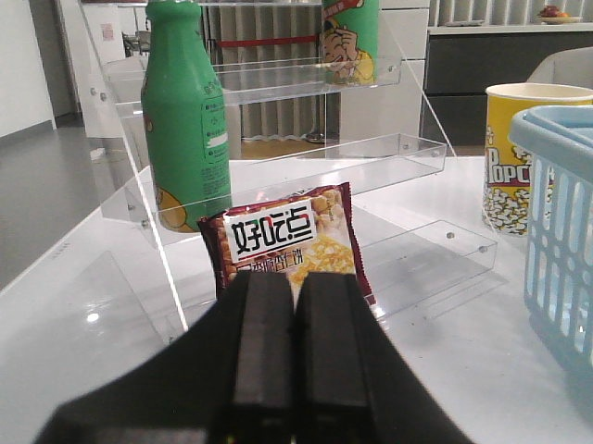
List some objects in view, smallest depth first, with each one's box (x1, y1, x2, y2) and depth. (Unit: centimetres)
1. green bottle: [141, 0, 231, 232]; 35.0 cm
2. light blue plastic basket: [510, 105, 593, 370]; 36.2 cm
3. brown snack packet: [198, 182, 375, 304]; 38.0 cm
4. green bottle: [322, 0, 380, 84]; 51.6 cm
5. yellow popcorn bucket: [483, 83, 593, 236]; 57.0 cm

